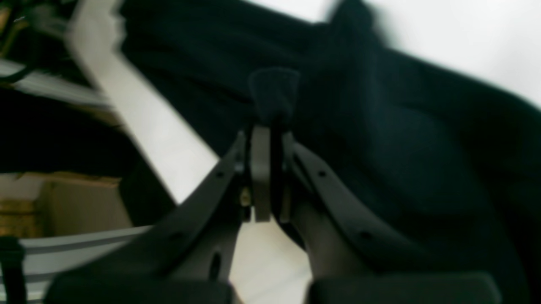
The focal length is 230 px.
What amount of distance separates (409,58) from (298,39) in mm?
109

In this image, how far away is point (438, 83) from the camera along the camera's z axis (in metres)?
0.175

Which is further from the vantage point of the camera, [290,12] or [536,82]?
[290,12]

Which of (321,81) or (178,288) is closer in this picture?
(178,288)

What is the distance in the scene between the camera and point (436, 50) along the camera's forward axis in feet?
0.583

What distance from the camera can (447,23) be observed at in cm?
17.6

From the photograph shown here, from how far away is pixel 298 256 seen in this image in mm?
216

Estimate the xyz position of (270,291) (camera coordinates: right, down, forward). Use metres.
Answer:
(-0.001, 0.135, 0.225)

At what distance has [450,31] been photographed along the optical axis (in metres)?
0.174

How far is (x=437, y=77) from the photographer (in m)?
0.175

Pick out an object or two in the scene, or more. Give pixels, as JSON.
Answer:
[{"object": "cardboard box", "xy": [63, 203]}]

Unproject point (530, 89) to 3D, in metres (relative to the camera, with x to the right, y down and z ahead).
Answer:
(0.169, -0.041, 0.148)

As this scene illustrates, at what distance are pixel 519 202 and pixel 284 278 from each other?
0.607 feet

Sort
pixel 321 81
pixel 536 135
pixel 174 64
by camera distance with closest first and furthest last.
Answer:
1. pixel 536 135
2. pixel 321 81
3. pixel 174 64

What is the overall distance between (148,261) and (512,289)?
210 mm

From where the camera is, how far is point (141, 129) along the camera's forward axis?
37.1cm

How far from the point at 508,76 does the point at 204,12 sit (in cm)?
33.9

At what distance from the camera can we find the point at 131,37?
0.420 meters
